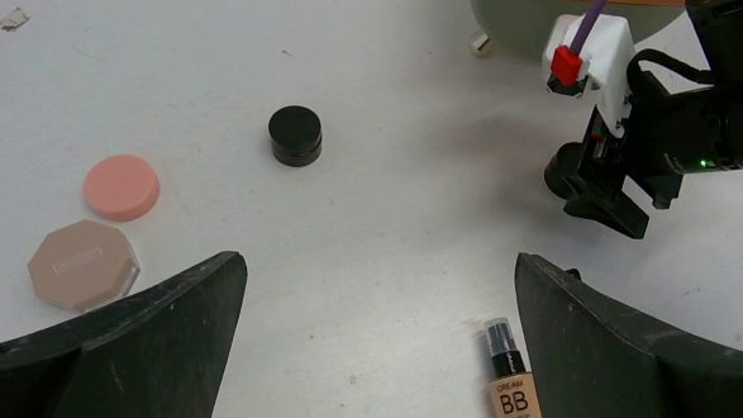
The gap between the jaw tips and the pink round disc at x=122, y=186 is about 33.4 cm.
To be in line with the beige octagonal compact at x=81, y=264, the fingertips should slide 22.2 cm to the left.
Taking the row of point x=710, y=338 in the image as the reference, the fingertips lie above it.
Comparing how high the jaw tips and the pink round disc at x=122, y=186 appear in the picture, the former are lower.
